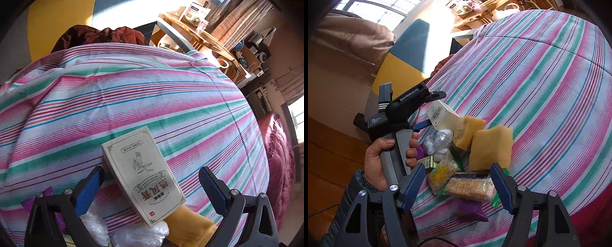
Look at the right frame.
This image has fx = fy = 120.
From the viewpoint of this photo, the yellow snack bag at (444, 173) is 22.6 cm away.
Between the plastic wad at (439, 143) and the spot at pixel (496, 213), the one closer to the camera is the spot at pixel (496, 213).
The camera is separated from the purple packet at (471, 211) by 14.0 cm.
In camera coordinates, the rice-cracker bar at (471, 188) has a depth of 15.3 cm.
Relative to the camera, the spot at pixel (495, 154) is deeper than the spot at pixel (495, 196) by 2.5 cm.
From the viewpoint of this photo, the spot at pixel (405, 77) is 79.7 cm away.
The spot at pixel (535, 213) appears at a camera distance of 10.1 cm.
